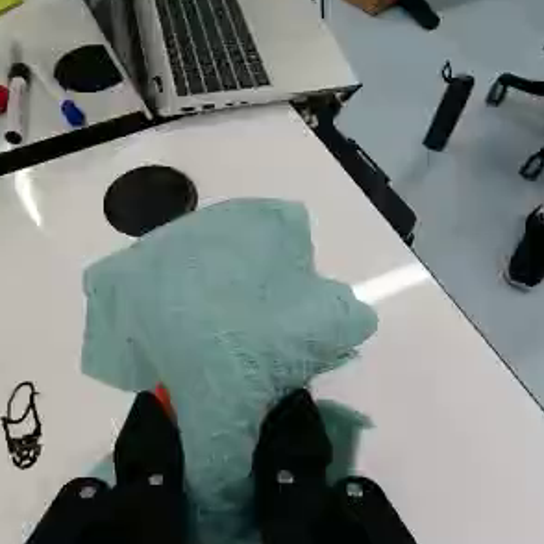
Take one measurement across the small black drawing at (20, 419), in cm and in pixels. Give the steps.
Real span ~ 6.1 cm
Edges: (16, 386), (27, 469)
Apparent span = sqrt((27 - 16)**2 + (469 - 386)**2) = 84 px
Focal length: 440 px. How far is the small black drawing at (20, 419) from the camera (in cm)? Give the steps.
Distance from the camera = focal length * real span / apparent span = 440 * 6.1 / 84 = 32.0 cm
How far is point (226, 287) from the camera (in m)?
0.14
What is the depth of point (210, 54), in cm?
50.4
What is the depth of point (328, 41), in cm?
51.5
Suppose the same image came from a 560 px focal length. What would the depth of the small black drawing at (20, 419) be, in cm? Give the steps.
Distance from the camera = focal length * real span / apparent span = 560 * 6.1 / 84 = 40.7 cm
